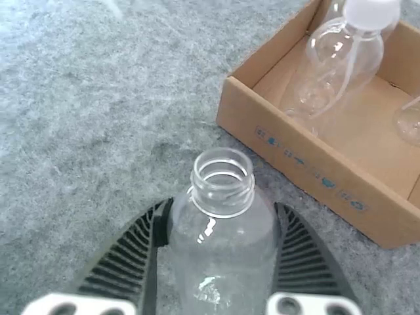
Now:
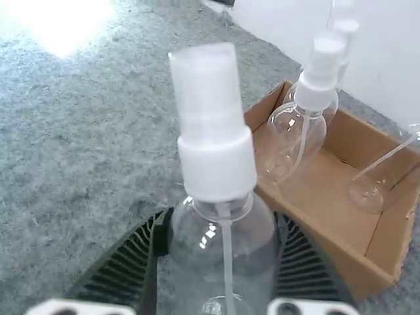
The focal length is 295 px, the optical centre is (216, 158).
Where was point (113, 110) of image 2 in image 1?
[124, 38]
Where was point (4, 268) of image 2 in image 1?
[35, 218]
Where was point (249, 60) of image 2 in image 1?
out of view
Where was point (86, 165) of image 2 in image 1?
[101, 106]
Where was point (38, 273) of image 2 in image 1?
[68, 222]
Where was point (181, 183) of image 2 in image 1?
[205, 121]
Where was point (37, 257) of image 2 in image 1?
[64, 206]
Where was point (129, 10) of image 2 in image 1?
out of view
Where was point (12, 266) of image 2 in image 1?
[42, 216]
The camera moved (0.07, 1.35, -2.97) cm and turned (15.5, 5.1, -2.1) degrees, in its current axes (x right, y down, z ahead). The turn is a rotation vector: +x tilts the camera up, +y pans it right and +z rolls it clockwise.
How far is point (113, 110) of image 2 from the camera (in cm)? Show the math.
In image 1: (124, 38)
Lens distortion: small
Without the rotation = (124, 38) rotated by (-15.5, -5.1, 2.1) degrees = (105, 118)
Disparity in x = 105 − 113 = -8 px, too small to triangulate
Estimated depth ≈ 35.3 cm
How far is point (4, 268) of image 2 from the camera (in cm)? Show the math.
In image 1: (35, 218)
Lens distortion: small
Without the rotation = (35, 218) rotated by (-15.5, -5.1, 2.1) degrees = (-29, 307)
Disparity in y = 307 − 268 = 39 px
Pixels from centre = 307 − 158 = 149 px
Depth = (focal length × move down − pixels from centre × move ahead) ÷ disparity = (295 × 1.35 − 149 × (-2.97)) ÷ 39 = (398.25 − (-442.53)) ÷ 39 = 840.78 ÷ 39 = 21.6 cm
